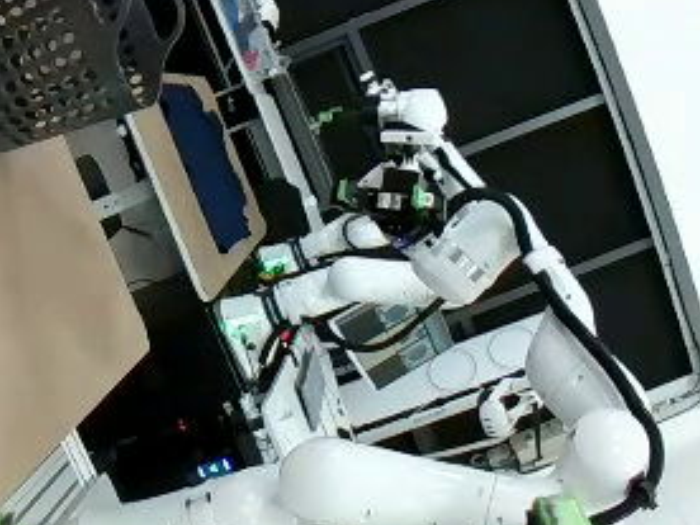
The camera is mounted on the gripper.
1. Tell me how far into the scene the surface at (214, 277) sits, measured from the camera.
223 cm
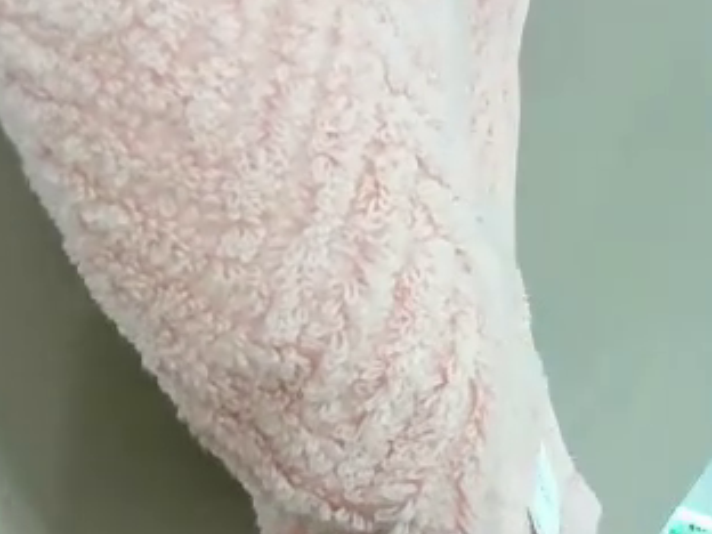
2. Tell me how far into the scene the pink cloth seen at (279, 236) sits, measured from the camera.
11 cm
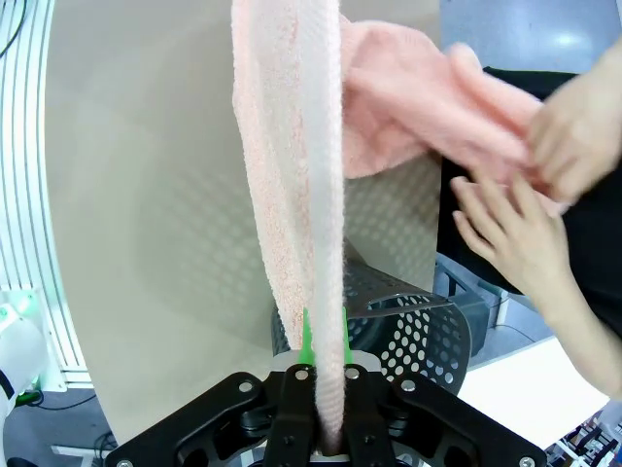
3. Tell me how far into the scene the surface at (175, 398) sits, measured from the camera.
51 cm
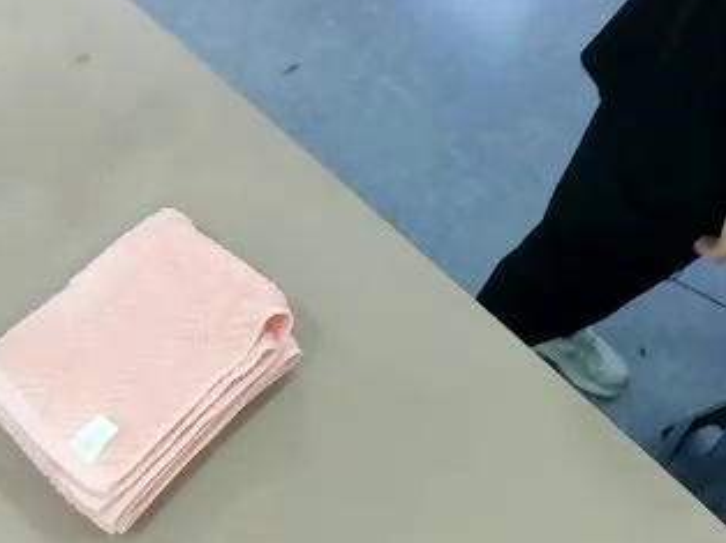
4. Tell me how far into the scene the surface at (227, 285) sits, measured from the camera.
75 cm
